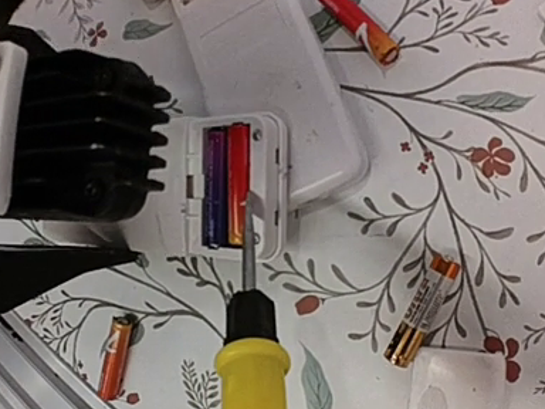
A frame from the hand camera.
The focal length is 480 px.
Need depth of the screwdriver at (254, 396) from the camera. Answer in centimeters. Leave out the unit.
9.9
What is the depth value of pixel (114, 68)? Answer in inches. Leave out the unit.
3.7
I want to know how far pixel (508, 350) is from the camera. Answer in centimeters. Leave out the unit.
15.7
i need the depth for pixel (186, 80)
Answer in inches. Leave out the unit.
8.7
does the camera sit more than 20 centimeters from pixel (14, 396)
Yes.
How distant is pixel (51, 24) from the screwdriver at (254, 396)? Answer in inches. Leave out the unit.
10.5
